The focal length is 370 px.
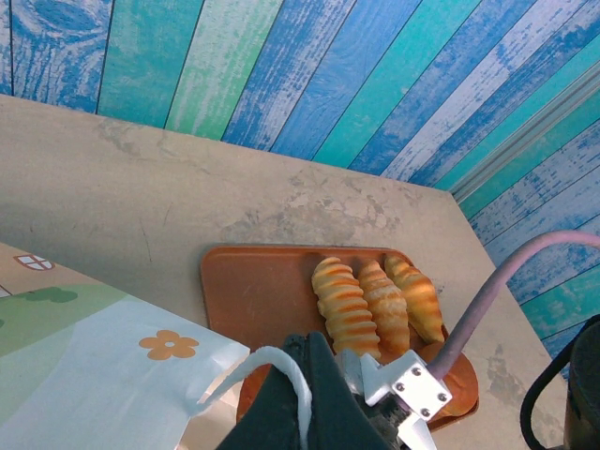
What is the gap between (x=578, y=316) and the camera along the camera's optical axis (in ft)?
2.381

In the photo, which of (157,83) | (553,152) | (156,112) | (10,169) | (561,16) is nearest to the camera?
(10,169)

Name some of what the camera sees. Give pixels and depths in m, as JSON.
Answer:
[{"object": "tray", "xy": [258, 291], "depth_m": 0.457}]

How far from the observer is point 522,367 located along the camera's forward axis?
0.644 metres

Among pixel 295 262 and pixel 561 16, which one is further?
pixel 561 16

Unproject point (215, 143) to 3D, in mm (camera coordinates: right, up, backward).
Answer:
(-139, 131, -588)

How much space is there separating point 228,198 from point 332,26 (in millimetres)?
288

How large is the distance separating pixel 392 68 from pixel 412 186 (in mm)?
314

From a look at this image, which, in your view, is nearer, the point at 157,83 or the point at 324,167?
the point at 157,83

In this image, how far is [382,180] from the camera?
790 millimetres

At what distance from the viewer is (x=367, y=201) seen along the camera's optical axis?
0.711 m

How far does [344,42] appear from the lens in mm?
547

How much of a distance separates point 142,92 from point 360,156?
1.402ft

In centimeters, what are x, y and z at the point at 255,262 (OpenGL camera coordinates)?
(-6.1, -4.9, -48.1)

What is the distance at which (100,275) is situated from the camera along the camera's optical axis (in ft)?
1.231

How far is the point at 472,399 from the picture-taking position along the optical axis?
0.475 metres

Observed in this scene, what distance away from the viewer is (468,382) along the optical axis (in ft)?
1.573

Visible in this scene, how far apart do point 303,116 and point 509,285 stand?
2.029 feet
